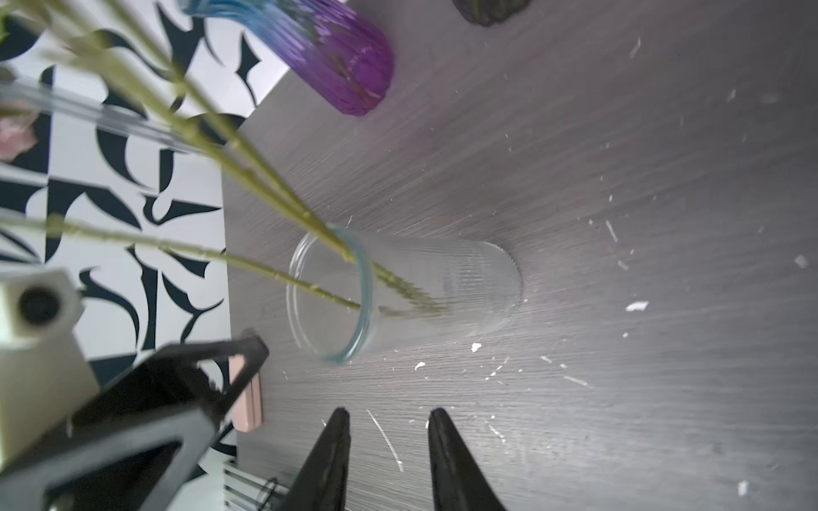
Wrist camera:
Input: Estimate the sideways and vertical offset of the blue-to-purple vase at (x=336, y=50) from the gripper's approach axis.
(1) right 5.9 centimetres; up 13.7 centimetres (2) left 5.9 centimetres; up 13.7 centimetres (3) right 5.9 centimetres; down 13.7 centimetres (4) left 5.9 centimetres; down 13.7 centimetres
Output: (2)
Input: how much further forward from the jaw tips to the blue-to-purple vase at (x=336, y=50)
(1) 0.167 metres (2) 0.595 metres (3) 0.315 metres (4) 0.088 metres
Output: (3)
